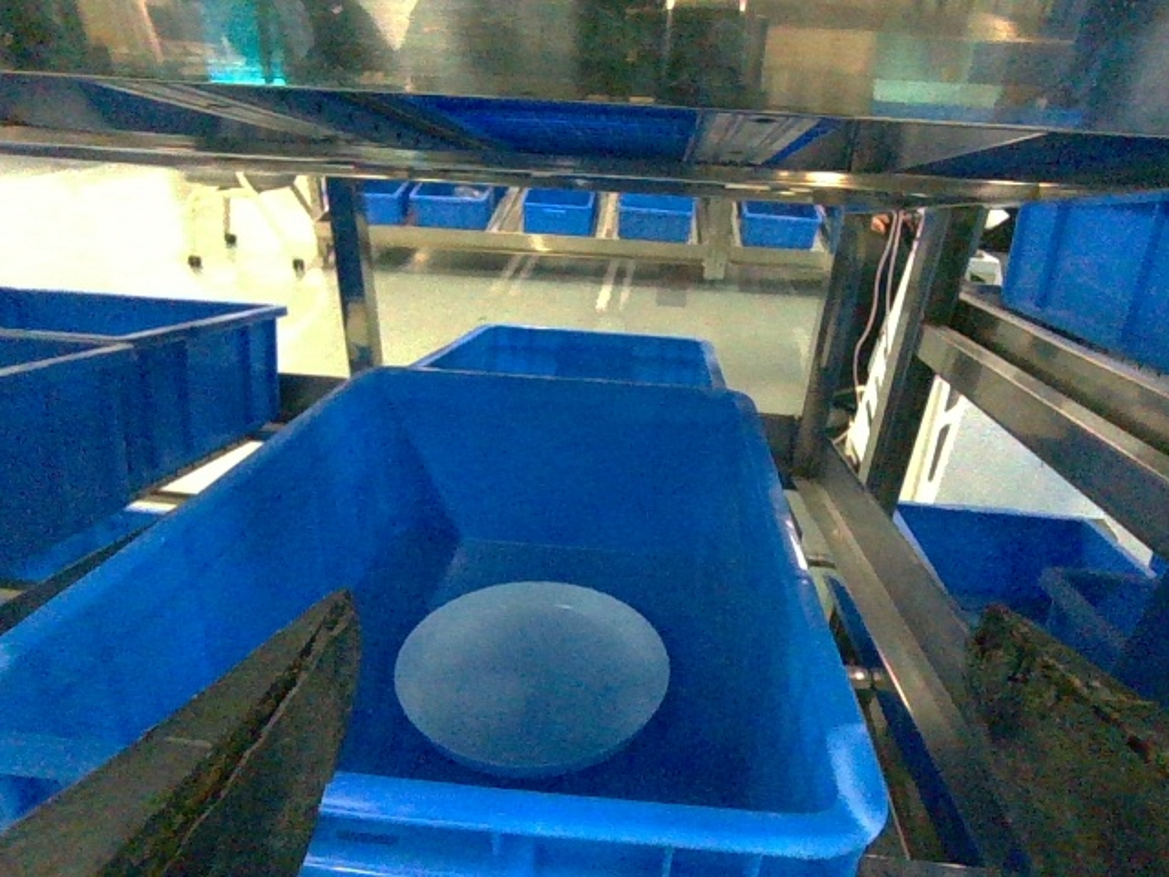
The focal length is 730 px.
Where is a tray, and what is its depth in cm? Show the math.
Location: (530, 678)
Edges: (395, 679), (669, 679)
Size in pixels = 669 − 395 = 274 px
True size ≈ 18.6 cm
Distance = focal length × true size / size in pixels = 730 × 18.6 / 274 = 49.6 cm
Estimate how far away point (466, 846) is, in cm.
23.3
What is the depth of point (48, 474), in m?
0.68
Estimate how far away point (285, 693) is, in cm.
7.9
